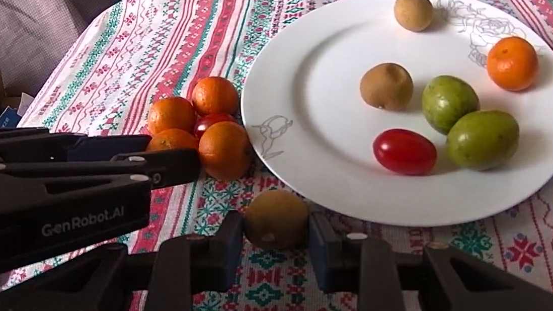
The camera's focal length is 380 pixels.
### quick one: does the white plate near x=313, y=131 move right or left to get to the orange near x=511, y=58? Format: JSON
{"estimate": "right"}

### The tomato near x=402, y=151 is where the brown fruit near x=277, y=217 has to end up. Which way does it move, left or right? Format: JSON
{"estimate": "right"}

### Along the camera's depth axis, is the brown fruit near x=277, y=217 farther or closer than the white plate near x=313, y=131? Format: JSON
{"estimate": "closer"}

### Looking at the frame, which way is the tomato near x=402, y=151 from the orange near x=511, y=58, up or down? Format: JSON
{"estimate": "down"}

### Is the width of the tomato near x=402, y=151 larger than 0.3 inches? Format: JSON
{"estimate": true}

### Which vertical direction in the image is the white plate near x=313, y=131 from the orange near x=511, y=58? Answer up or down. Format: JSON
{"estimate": "down"}

